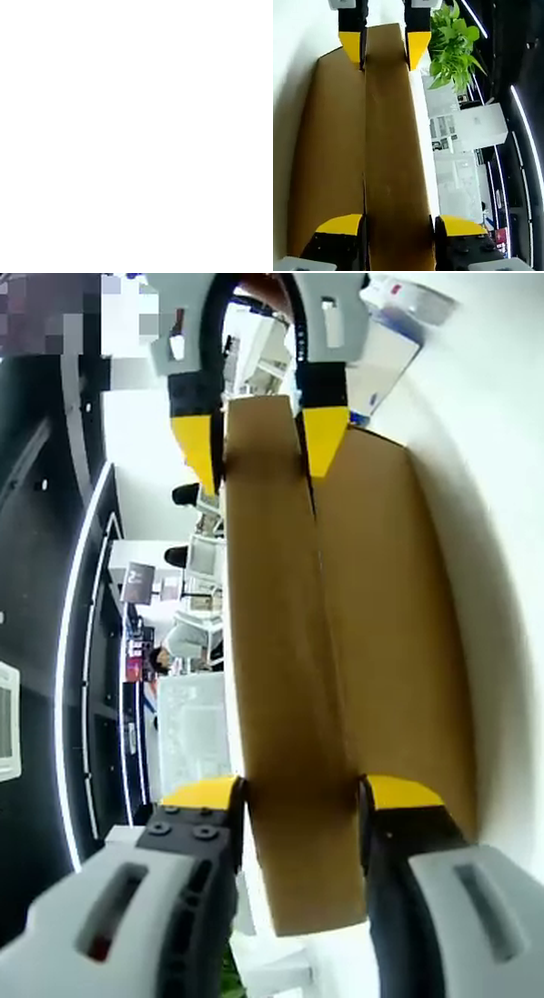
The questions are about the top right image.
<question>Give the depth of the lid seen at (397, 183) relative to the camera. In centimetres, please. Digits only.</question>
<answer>12.0</answer>
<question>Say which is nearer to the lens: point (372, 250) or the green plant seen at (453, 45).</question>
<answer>point (372, 250)</answer>
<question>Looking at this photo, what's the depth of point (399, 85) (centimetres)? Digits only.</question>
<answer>15.8</answer>
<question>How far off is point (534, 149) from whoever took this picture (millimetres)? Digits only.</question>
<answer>3481</answer>
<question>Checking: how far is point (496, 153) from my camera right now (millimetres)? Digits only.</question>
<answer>5088</answer>
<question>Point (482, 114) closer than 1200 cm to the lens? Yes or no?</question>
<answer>yes</answer>
